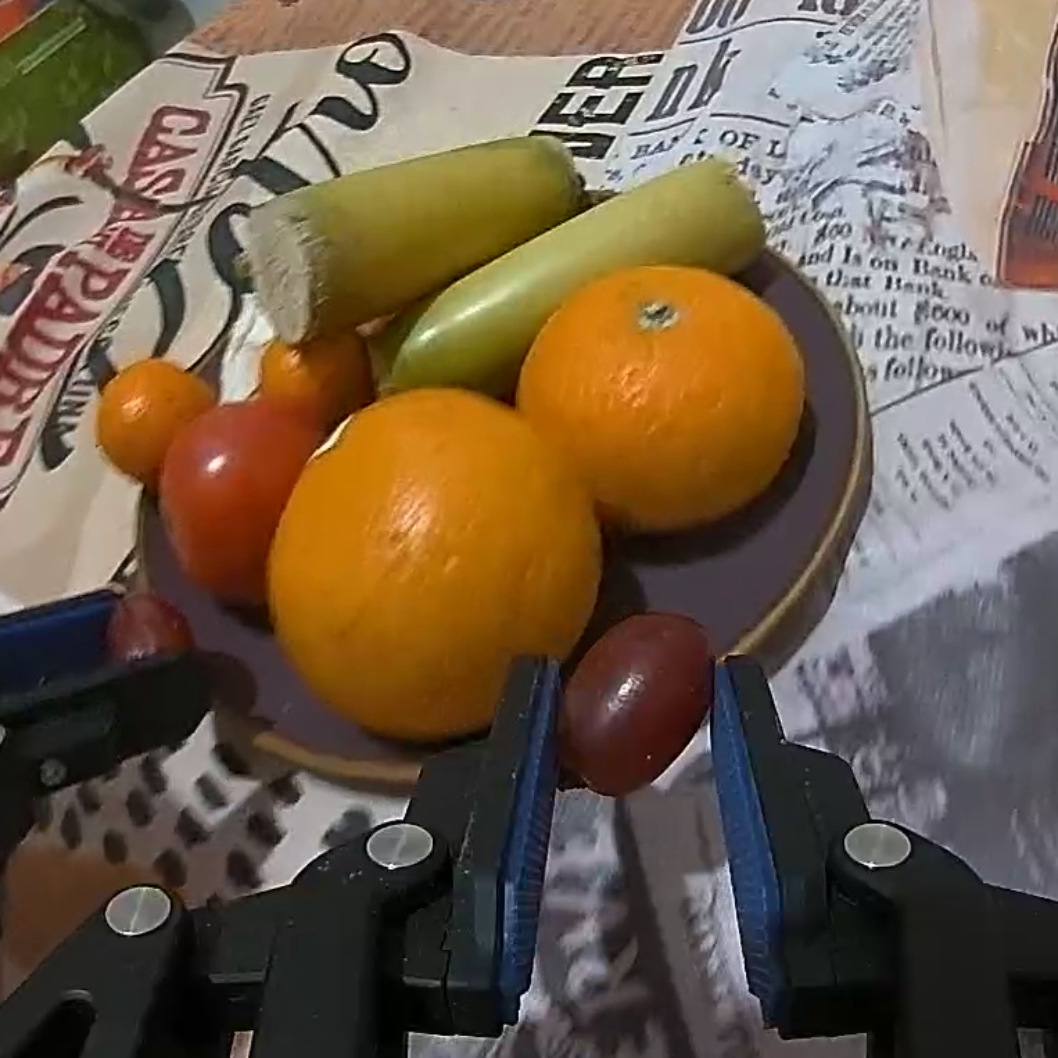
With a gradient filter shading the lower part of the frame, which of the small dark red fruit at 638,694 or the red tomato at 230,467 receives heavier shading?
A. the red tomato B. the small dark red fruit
B.
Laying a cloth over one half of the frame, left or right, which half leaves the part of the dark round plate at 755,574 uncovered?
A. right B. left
B.
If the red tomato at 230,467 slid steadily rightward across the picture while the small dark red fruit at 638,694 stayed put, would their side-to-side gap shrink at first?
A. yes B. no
A.
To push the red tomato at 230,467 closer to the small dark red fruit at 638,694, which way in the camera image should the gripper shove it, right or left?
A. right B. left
A.
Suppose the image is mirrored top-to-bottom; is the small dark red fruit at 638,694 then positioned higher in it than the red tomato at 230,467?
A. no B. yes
B.
